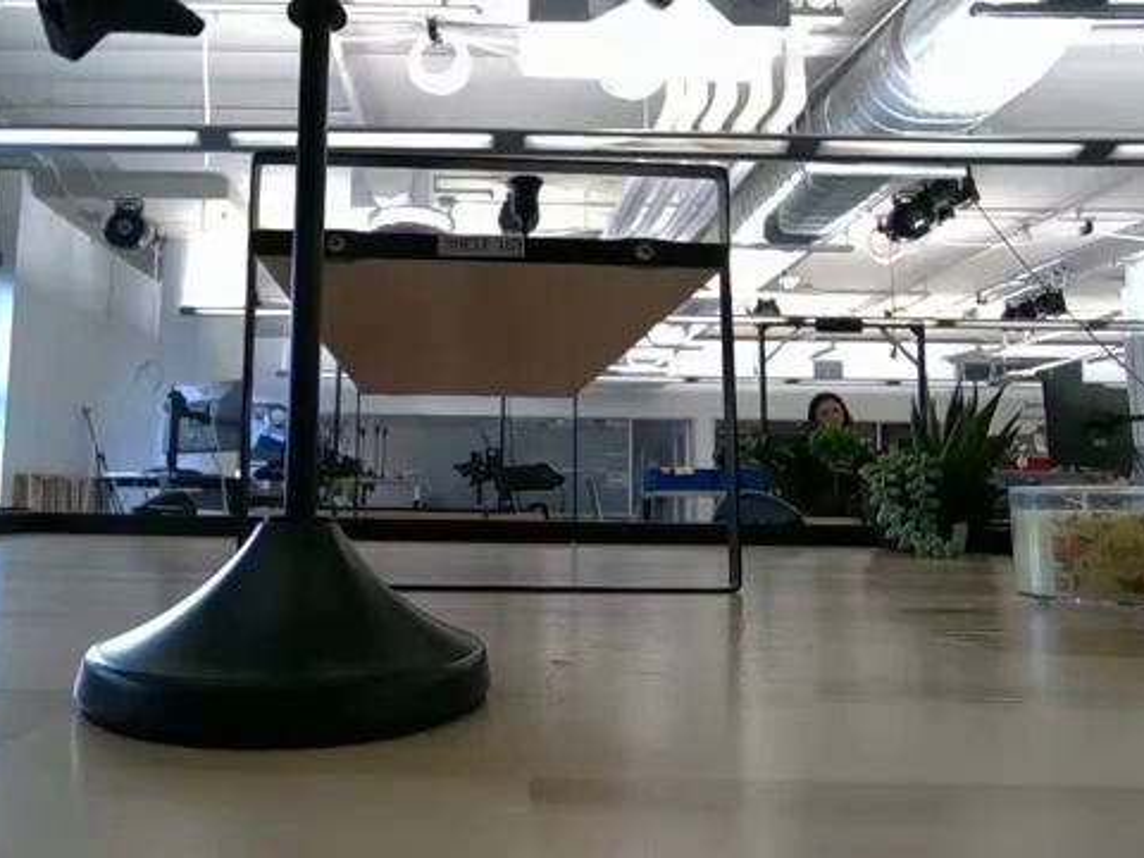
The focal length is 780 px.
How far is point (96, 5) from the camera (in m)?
0.437
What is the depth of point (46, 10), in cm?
44.9
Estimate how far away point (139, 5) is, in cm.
44.0
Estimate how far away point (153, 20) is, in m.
0.441
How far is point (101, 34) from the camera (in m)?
0.486
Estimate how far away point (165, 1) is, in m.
0.444
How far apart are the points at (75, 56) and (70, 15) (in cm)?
3.3
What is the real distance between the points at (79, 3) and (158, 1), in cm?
4.2
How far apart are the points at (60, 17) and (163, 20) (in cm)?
6.5
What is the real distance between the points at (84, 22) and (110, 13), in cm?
2.0
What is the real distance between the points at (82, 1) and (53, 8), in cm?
2.5
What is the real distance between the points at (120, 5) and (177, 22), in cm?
3.2
